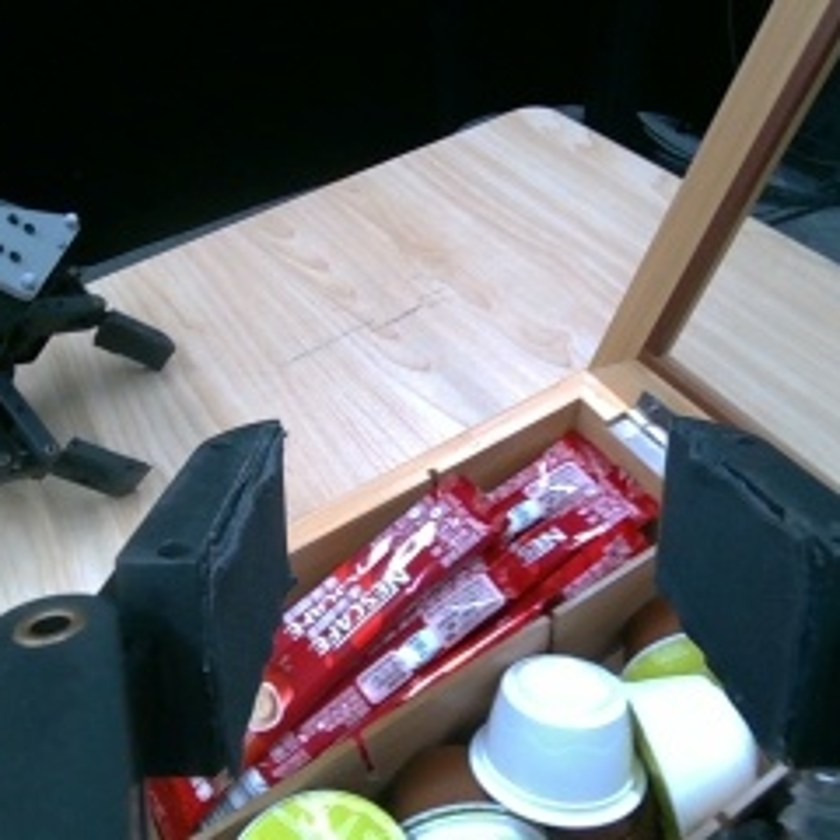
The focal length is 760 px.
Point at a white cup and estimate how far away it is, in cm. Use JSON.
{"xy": [554, 761], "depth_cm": 21.4}
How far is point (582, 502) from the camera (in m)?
0.284
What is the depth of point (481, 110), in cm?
151.0
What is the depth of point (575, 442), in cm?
30.3
